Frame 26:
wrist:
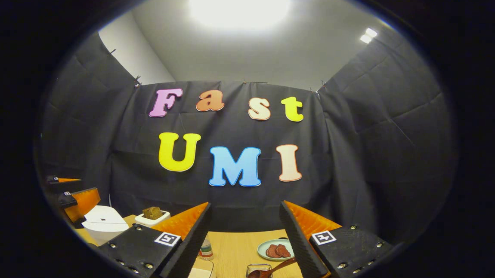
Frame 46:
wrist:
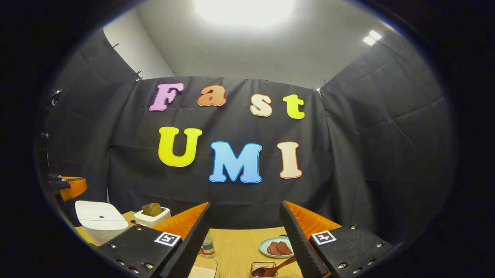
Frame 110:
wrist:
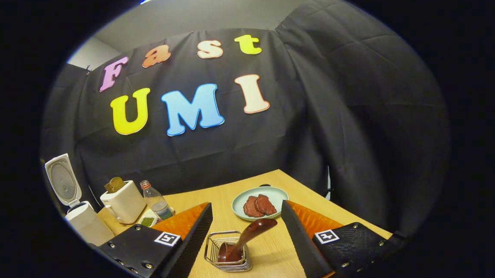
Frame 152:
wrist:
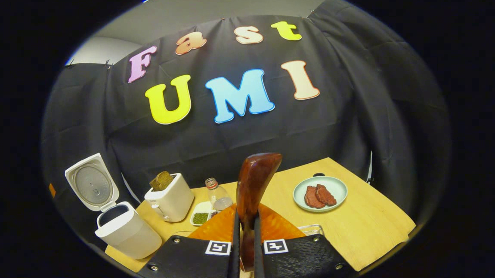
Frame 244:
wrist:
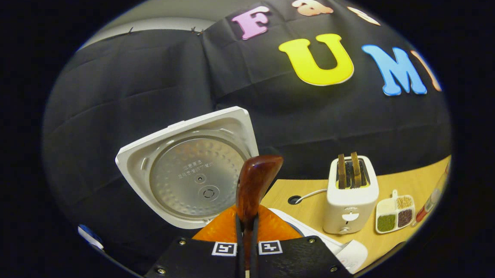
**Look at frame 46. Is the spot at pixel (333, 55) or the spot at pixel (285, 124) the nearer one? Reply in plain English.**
Closer: the spot at pixel (285, 124)

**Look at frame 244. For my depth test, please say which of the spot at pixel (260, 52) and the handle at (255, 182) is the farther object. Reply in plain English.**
Farther: the spot at pixel (260, 52)

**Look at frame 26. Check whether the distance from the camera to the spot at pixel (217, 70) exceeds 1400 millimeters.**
Yep

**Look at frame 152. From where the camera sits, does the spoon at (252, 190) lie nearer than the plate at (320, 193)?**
Yep

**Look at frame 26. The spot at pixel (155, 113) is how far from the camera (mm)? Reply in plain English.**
Roughly 942 millimeters from the viewpoint.

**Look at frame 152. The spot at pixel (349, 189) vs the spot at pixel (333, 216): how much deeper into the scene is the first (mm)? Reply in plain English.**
Around 80 millimeters deeper.

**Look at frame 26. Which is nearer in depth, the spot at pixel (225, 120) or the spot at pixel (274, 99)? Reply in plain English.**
The spot at pixel (225, 120) is nearer.

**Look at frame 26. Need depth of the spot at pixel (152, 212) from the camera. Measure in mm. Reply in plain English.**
It's about 428 millimeters away.

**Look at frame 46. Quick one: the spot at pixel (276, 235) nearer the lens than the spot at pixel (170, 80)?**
Yep

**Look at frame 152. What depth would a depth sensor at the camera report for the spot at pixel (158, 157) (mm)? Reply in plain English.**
779 millimeters.

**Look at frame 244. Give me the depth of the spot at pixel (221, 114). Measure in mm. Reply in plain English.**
Its depth is about 204 millimeters.

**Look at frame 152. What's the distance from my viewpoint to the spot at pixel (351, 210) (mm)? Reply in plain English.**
About 279 millimeters from the camera.

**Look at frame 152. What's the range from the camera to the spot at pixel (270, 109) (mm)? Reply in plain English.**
The camera is 730 millimeters from the spot at pixel (270, 109).

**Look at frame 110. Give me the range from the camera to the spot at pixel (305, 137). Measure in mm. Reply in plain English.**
About 790 millimeters.

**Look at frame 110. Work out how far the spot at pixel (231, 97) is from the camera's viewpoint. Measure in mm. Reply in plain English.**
About 774 millimeters.

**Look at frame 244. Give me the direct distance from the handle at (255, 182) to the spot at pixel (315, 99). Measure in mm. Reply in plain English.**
About 638 millimeters apart.

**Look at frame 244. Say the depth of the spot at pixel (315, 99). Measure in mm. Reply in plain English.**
Looks like 579 millimeters.

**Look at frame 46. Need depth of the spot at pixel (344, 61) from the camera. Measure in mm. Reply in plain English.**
I'd estimate 1558 millimeters.

